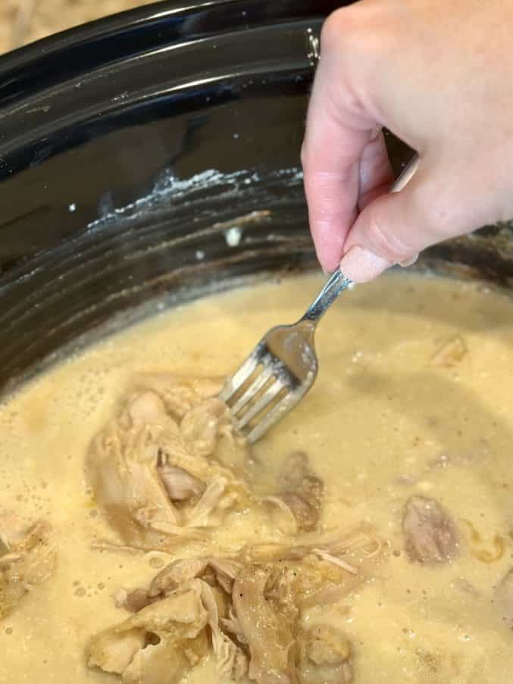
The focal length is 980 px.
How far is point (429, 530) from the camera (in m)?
0.393
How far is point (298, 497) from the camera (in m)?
0.411
